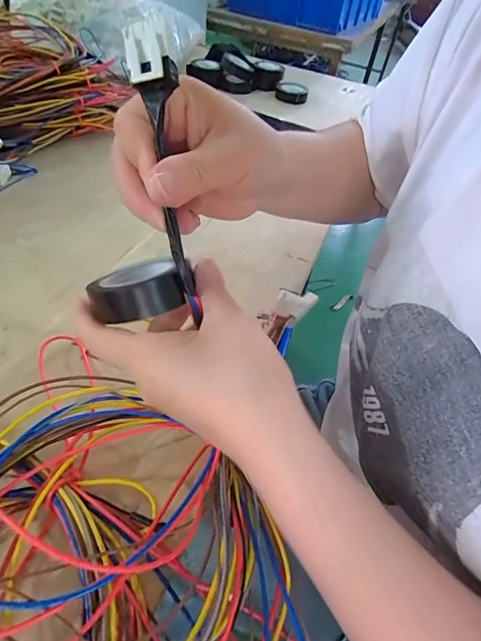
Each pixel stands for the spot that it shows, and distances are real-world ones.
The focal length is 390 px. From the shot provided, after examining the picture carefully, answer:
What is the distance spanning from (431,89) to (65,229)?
0.34 meters

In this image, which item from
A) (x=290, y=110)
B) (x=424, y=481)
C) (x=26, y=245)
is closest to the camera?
(x=424, y=481)

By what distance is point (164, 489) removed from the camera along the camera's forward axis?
0.787 ft

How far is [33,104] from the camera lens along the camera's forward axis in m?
0.49

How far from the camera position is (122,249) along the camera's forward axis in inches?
15.25

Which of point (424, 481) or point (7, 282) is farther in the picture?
point (7, 282)

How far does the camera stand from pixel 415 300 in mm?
230

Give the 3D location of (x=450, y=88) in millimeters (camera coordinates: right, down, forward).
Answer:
(125, -138, 232)

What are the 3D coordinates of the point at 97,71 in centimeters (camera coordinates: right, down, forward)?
(-19.9, -34.7, 54.4)

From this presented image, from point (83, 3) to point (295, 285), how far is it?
2.282 feet

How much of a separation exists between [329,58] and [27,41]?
0.99 metres

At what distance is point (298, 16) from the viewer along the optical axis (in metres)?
1.22

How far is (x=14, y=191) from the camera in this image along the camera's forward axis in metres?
0.42

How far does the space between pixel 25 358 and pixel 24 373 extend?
0.046 ft

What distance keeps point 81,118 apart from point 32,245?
0.811 feet

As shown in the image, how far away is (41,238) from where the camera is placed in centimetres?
39.0

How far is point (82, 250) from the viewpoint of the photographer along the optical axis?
1.248 feet

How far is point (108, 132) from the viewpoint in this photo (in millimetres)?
553

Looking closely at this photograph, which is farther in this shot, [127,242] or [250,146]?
[127,242]

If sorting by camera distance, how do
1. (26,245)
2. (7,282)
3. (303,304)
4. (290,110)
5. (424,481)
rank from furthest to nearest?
(290,110) → (26,245) → (7,282) → (303,304) → (424,481)

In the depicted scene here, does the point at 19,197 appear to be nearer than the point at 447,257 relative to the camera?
No

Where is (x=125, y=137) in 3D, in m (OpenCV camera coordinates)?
(-0.056, -0.089, 0.189)

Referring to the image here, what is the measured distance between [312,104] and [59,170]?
1.670 ft
